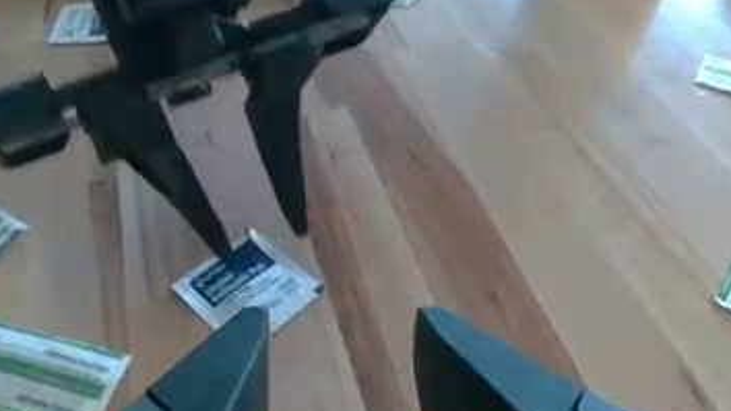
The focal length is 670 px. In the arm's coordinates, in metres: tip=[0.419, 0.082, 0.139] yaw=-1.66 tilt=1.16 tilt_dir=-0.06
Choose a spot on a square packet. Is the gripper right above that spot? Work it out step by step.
Square packet: at (244, 283)
Going straight down, the gripper lands: below the image
Gap right in the image ~ -0.041 m
Gap up in the image ~ 0.129 m
Image right, in the arm's axes = (cos(yaw), sin(yaw)) = (cos(-1.66), sin(-1.66)) = (-0.089, -0.996)
Image up, in the arm's axes = (-sin(yaw), cos(yaw)) = (0.996, -0.089)
Move = gap right * image right + gap up * image up = -0.041 * (-0.089, -0.996) + 0.129 * (0.996, -0.089) = (0.132, 0.029) m
New position = tip + move = (0.419, 0.082) + (0.132, 0.029) = (0.551, 0.111) m
Length of the move = sqrt(0.132**2 + 0.029**2) = 0.135 m
Lined up (within 0.02 m)? 0.135 >= 0.02, so no
